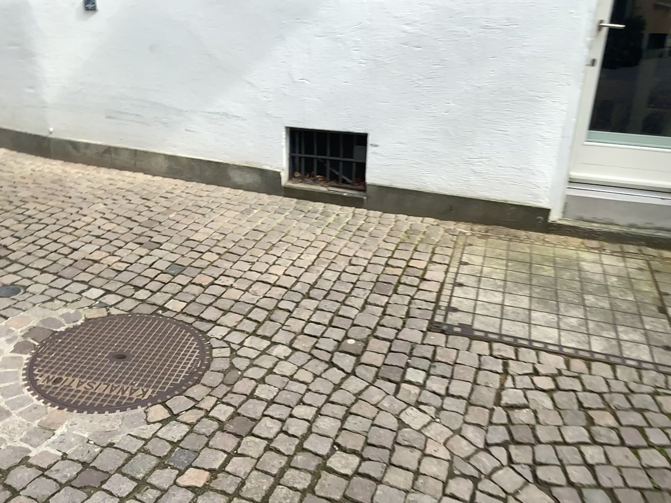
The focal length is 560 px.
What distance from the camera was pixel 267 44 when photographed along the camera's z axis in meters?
3.76

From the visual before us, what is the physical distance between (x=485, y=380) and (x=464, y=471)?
0.53 metres

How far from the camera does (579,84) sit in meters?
3.30

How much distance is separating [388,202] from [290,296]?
1261 mm

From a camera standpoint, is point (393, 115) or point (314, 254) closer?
point (314, 254)

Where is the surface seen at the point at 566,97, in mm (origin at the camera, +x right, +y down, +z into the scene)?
(1402, -919, 3312)

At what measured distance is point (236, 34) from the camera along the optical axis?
3.81 meters

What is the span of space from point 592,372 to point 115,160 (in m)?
3.71

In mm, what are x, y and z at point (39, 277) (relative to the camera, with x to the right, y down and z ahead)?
(-1539, 137, 2957)

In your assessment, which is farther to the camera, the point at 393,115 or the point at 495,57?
the point at 393,115

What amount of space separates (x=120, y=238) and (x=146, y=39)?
1.58m

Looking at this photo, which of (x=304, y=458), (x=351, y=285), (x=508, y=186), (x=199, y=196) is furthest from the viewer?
(x=199, y=196)

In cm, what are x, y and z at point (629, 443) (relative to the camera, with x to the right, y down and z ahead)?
(108, 69, 201)

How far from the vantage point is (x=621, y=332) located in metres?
2.62

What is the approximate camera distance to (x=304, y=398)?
2197 millimetres

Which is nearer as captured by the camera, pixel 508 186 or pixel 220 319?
pixel 220 319

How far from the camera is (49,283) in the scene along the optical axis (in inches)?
115

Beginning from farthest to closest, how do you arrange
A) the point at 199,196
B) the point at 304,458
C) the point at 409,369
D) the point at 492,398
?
1. the point at 199,196
2. the point at 409,369
3. the point at 492,398
4. the point at 304,458

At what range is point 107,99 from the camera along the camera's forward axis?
4.33m

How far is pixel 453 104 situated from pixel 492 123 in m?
0.27

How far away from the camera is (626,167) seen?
347cm

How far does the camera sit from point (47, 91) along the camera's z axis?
14.8 ft

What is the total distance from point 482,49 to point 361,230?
4.30 feet
